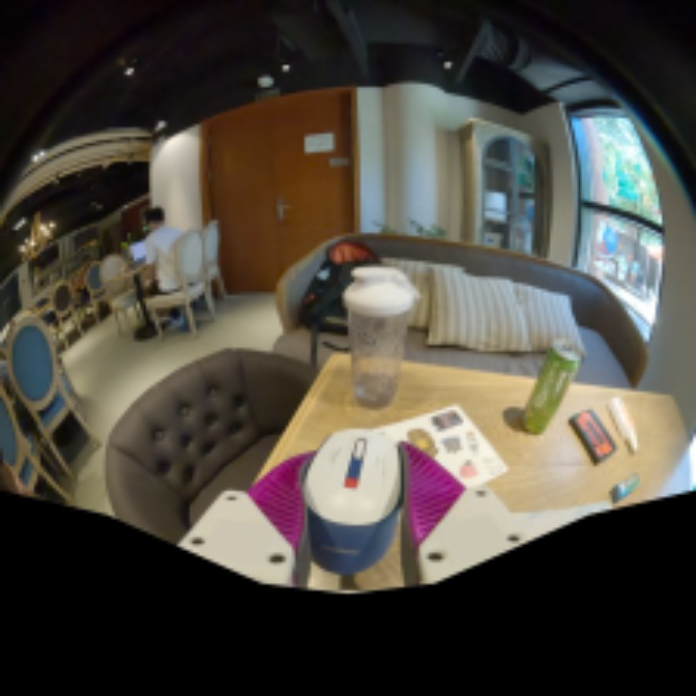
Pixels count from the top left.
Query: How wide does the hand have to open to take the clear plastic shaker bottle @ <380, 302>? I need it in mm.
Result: 79 millimeters
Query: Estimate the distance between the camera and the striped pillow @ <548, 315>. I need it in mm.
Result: 1007 millimeters
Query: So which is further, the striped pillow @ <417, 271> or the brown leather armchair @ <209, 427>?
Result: the striped pillow
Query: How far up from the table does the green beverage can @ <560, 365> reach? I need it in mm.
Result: 151 millimeters
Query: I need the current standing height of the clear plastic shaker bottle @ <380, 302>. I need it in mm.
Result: 220 millimeters
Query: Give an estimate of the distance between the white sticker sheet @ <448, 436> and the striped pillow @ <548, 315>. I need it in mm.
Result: 1040 millimeters
